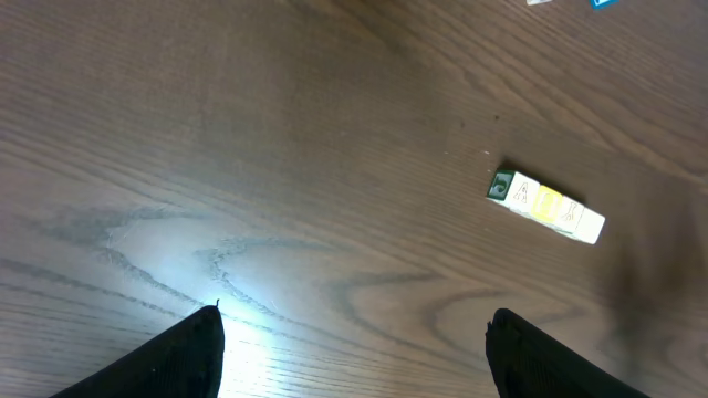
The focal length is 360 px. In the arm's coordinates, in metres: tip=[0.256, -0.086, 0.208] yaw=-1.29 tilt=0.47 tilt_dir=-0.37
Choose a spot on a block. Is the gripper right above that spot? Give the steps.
Block: at (512, 191)
Where the gripper would land: (280, 217)
Gap right in the image ≈ 0.205 m
Gap up in the image ≈ 0.021 m
Image right, in the arm's axes = (cos(yaw), sin(yaw)) = (cos(-1.29), sin(-1.29)) = (0.277, -0.961)
Image up, in the arm's axes = (-sin(yaw), cos(yaw)) = (0.961, 0.277)
Move = gap right × image right + gap up × image up = 0.205 × (0.277, -0.961) + 0.021 × (0.961, 0.277) = (0.077, -0.191) m
Goal = tip + move = (0.256, -0.086) + (0.077, -0.191) = (0.333, -0.277) m
Length of the move = √(0.077² + (-0.191)²) = 0.206 m
Lined up (within 0.02 m)? 0.206 ≥ 0.02, so no
